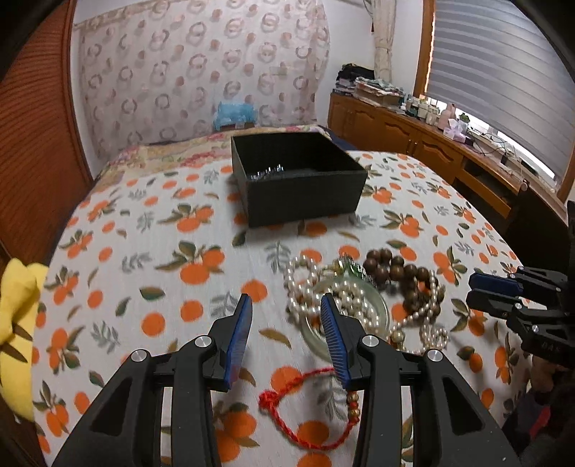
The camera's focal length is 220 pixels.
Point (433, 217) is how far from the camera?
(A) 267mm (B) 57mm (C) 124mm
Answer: A
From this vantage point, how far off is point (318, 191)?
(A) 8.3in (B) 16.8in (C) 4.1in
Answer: A
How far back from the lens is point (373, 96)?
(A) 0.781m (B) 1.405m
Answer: B
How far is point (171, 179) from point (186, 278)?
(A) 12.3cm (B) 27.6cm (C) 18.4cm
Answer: C
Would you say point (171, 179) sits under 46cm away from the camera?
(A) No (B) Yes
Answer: B
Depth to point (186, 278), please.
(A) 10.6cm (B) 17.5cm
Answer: B
